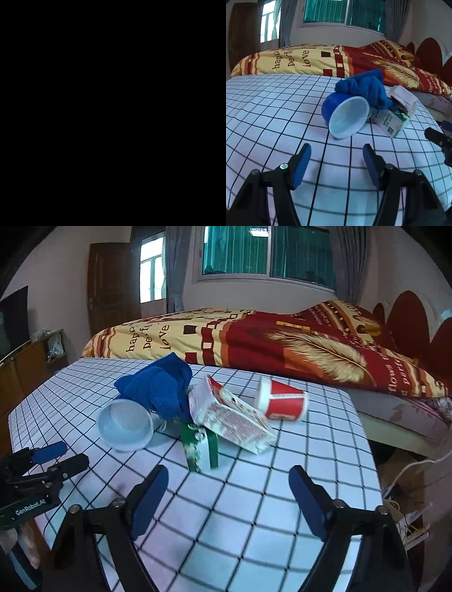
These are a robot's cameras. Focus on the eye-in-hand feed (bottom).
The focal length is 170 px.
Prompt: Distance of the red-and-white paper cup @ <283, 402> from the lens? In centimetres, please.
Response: 24.9 centimetres

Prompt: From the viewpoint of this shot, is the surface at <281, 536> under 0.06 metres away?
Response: No

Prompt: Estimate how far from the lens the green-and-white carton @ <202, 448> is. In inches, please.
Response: 7.0 inches

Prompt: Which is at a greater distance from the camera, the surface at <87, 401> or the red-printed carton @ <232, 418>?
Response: The surface at <87, 401>

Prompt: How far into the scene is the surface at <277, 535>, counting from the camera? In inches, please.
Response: 5.5 inches

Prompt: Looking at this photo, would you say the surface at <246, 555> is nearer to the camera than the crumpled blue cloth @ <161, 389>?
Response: Yes

